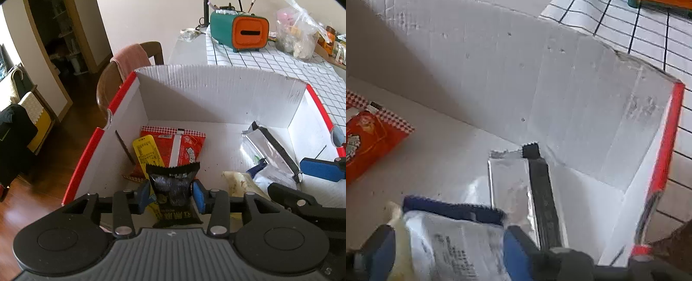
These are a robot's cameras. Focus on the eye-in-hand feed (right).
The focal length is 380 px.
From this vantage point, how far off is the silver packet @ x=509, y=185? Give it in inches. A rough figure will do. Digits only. 10
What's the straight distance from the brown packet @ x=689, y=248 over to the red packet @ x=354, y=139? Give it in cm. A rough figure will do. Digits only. 24
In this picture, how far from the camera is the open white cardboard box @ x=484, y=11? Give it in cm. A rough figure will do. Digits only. 25
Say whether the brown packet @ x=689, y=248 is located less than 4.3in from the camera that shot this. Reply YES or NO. NO
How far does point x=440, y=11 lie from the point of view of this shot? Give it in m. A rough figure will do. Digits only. 0.26
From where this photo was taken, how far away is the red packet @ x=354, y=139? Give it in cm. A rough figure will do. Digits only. 25
